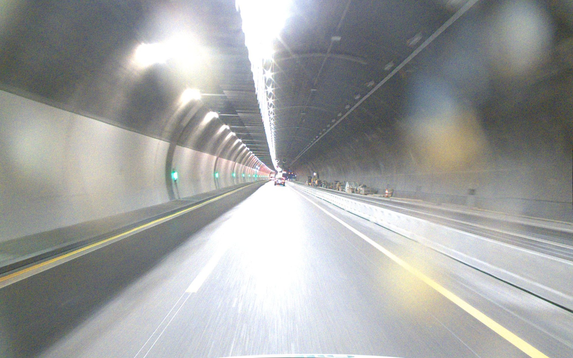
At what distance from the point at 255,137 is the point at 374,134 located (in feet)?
42.1

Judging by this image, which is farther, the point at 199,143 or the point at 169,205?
the point at 199,143

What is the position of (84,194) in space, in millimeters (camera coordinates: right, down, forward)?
(-6277, 516, 14624)

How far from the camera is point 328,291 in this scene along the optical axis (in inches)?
253

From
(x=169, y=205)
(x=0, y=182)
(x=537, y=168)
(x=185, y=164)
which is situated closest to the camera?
(x=0, y=182)

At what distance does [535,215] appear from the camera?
761 inches

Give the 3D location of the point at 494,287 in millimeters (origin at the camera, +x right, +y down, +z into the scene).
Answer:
(2846, 1488, 6730)

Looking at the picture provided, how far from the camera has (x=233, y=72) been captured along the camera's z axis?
62.2ft

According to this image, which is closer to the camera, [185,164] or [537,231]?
[537,231]

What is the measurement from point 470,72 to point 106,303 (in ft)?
62.9

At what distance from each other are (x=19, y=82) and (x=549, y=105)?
56.5 ft

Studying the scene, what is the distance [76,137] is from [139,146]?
6.45 metres

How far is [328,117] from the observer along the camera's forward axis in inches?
2023

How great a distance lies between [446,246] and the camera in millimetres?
9902

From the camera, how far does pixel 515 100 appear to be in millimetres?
19890

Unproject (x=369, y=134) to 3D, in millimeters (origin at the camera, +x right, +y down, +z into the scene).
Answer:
(7518, -3811, 46489)

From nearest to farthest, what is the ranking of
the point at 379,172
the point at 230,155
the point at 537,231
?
1. the point at 537,231
2. the point at 379,172
3. the point at 230,155

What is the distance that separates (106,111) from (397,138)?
2762 cm

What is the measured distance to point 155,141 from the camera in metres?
22.7

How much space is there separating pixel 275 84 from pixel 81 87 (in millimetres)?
22157

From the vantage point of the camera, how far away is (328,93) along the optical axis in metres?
39.0

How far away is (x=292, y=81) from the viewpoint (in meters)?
34.6

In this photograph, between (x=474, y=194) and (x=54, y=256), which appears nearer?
(x=54, y=256)
